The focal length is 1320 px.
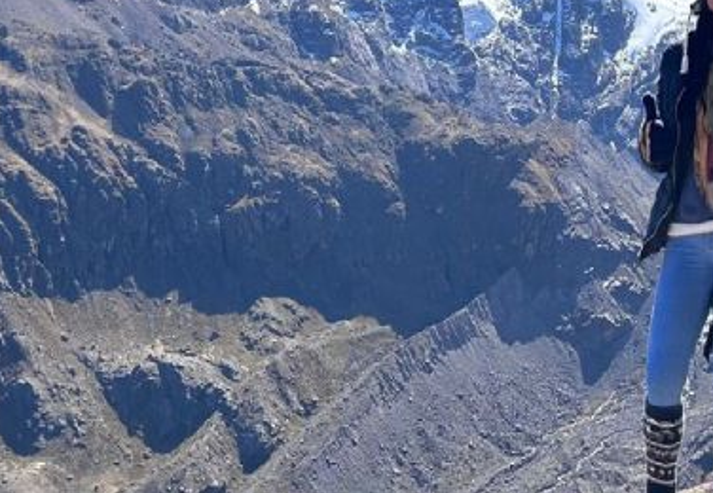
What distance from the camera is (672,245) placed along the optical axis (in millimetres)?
10489

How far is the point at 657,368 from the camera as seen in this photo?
34.3 feet

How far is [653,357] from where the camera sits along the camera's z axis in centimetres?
1053

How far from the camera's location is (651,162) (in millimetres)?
10618

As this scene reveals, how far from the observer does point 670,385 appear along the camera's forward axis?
10524 millimetres

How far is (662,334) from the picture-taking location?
410 inches
